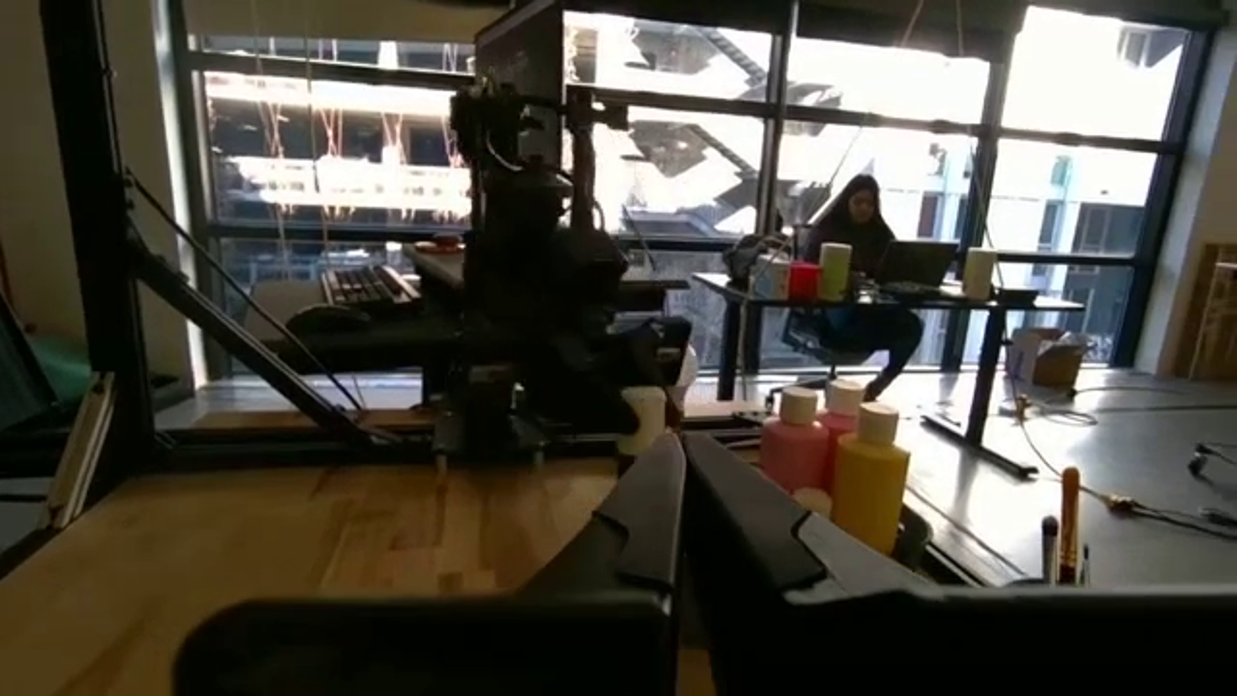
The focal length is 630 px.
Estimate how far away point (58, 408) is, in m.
2.82
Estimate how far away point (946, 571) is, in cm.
52.0
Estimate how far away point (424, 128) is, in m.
3.33
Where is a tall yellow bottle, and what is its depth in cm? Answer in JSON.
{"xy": [874, 463], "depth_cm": 43.0}
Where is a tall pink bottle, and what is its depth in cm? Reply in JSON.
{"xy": [793, 434], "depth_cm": 46.2}
